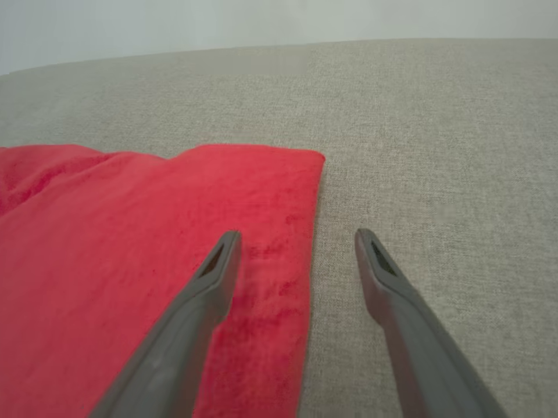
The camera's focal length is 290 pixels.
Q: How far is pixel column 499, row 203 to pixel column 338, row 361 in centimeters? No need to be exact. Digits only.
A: 12
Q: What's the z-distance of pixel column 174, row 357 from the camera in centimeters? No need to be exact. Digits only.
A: 6
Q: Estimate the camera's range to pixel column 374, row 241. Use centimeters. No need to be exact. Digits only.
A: 10
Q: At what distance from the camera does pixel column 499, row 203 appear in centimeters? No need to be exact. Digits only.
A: 14
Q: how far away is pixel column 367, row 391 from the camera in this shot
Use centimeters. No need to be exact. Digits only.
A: 10
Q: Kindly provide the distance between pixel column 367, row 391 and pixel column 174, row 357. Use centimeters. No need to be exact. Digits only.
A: 8
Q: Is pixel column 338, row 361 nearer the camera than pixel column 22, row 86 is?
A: Yes.
